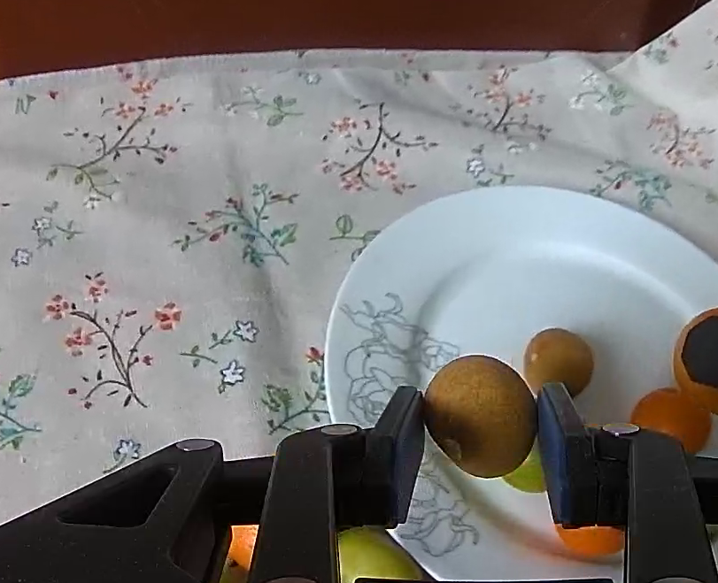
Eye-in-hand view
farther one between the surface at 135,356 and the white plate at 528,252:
the white plate at 528,252
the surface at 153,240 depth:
26.2 centimetres
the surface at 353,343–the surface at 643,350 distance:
12.4 centimetres
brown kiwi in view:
Y
